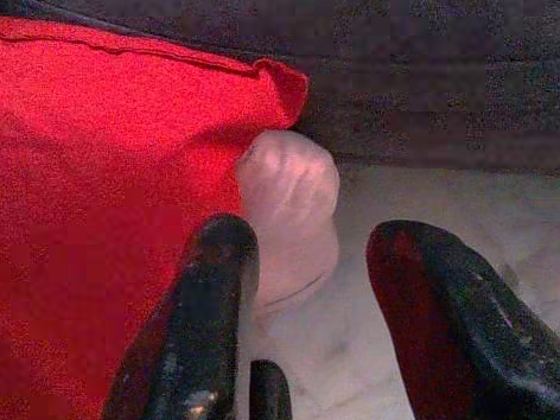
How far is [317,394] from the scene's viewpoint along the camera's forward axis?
2.006ft

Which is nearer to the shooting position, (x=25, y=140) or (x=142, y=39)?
(x=25, y=140)

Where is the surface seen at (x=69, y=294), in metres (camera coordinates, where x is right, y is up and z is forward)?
(-0.121, -0.048, 0.267)

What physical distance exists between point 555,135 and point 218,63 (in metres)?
0.25

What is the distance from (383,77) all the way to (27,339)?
280mm

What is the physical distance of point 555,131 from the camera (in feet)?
1.13

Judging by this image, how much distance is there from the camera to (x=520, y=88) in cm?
30.0

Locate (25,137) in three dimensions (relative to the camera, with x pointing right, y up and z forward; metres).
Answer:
(-0.119, 0.034, 0.218)

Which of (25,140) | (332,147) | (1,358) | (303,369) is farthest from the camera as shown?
(303,369)

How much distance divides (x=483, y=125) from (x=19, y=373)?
0.37 meters

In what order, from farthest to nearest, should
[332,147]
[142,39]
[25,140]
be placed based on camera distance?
[332,147] > [142,39] > [25,140]

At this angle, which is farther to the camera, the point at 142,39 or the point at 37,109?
the point at 142,39

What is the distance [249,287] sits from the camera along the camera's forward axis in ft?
0.26

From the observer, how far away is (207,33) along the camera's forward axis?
0.892 feet

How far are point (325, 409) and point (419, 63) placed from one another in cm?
46.8

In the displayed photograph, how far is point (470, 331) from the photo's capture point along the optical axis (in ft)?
0.21

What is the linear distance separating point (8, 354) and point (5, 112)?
0.588 feet

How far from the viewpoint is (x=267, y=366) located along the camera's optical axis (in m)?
0.62

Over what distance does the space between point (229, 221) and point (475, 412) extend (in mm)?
52

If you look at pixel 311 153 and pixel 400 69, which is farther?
pixel 311 153

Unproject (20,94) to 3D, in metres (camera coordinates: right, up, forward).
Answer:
(-0.123, 0.055, 0.222)

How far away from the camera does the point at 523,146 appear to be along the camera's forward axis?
1.212 feet

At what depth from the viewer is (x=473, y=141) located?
36.9 cm
